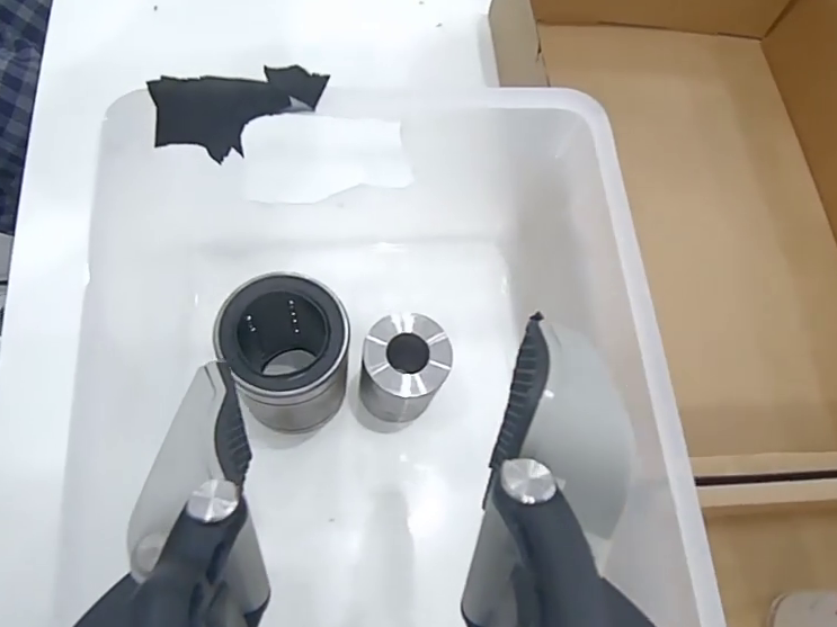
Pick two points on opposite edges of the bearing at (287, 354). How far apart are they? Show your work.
Real size ≈ 4.8 cm
Endpoints: (216, 354), (347, 354)
Size in the image = 347 - 216 = 131 px
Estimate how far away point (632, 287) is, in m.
0.19
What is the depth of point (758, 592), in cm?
24.8
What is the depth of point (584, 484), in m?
0.10
